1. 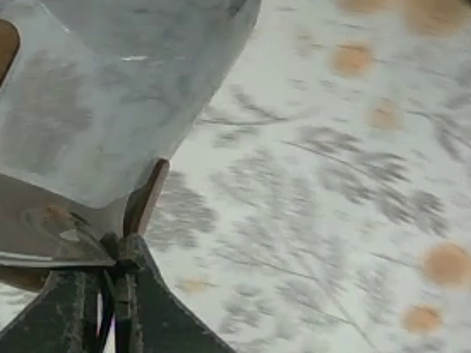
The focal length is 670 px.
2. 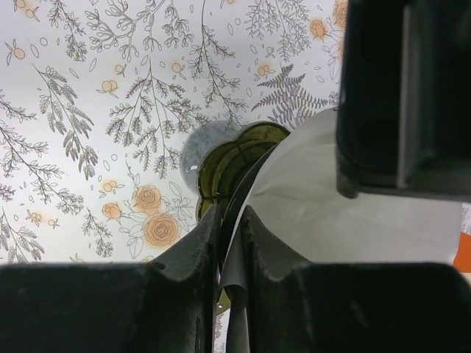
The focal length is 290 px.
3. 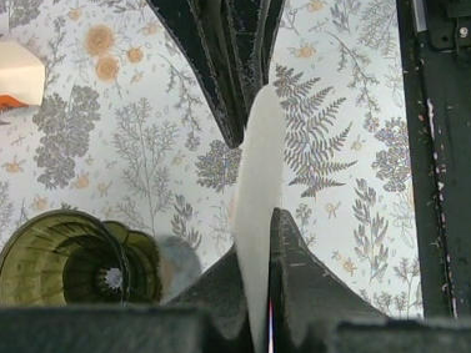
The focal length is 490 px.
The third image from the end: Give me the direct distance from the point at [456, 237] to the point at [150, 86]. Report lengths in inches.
Looks like 11.3 in.
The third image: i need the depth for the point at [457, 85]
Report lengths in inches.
It's 19.7 in away.
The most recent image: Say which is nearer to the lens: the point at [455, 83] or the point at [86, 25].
the point at [455, 83]
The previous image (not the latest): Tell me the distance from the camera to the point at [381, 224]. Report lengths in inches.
About 6.8 in.
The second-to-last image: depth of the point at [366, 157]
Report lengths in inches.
The point at [366, 157] sits about 1.5 in away.
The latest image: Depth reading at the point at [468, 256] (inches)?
The point at [468, 256] sits about 18.7 in away.
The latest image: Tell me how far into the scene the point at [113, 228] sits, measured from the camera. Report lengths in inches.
Its depth is about 16.7 in.
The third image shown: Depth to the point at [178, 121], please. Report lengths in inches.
22.7 in or so.
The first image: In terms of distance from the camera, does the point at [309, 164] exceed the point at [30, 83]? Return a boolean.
true
